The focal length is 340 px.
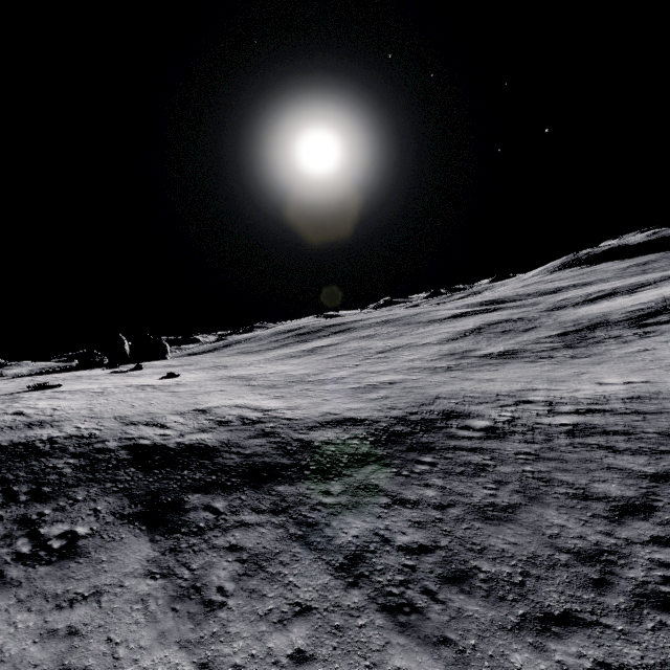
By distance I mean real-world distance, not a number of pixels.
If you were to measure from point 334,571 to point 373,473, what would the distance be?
4.78 m

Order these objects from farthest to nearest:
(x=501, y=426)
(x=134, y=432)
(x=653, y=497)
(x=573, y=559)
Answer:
(x=134, y=432) → (x=501, y=426) → (x=653, y=497) → (x=573, y=559)

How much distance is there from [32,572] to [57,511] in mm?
3147

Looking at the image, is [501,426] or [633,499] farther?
[501,426]

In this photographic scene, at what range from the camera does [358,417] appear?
65.8 feet

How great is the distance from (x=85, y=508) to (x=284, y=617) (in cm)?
963

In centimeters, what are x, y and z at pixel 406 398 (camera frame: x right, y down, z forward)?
(475, 419, 2219)

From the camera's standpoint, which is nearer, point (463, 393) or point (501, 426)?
point (501, 426)

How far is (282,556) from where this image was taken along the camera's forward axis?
393 inches

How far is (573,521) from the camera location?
955cm

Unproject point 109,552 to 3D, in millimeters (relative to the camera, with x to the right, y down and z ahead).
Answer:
(-7197, 6930, 10688)

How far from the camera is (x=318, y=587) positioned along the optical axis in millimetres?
8781

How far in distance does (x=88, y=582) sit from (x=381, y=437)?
39.8 feet

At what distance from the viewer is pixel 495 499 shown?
36.1 feet

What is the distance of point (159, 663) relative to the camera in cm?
734

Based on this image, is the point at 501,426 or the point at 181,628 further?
the point at 501,426

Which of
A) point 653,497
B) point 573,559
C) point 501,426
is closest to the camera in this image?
point 573,559

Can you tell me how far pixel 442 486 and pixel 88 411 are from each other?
2357 centimetres

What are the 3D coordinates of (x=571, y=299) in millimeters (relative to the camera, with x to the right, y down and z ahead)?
(39991, -5941, 56750)

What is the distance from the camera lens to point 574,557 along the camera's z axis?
844cm

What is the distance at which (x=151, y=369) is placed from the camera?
62281mm

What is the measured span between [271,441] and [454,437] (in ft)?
30.4

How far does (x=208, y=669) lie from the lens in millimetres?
7121
